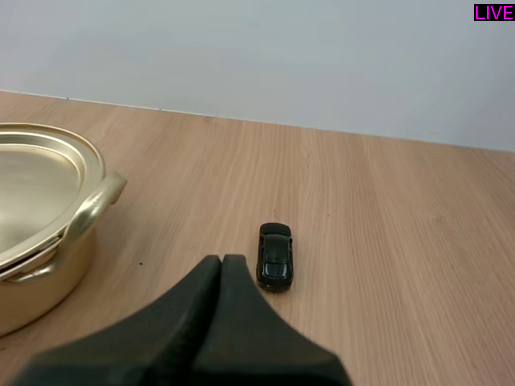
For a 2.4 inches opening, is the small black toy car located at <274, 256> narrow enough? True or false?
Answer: True
